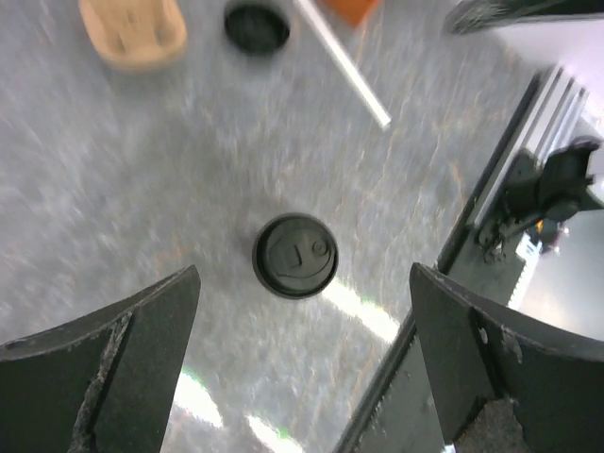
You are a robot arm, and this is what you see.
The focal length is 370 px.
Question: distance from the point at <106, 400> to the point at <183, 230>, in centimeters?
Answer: 37.7 centimeters

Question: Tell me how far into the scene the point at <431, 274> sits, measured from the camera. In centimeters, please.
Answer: 12.8 centimeters

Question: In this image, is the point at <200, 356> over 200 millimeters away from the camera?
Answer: yes

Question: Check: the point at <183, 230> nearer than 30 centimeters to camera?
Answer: no

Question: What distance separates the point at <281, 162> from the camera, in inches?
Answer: 19.4 inches

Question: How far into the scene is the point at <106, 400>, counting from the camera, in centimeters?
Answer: 8.1 centimeters

